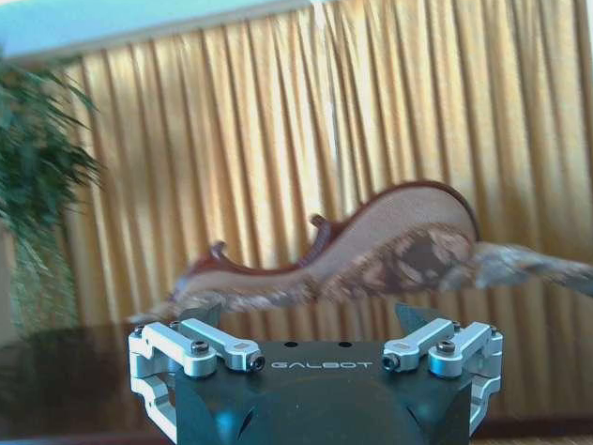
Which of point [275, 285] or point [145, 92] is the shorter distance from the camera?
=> Point [275, 285] is closest.
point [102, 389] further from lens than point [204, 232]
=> Nope
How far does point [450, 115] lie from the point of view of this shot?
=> Roughly 2.43 m from the viewpoint.
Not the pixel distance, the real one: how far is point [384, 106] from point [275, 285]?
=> Estimated: 1.44 m.
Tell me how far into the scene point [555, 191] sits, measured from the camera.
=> Approximately 2.38 m.
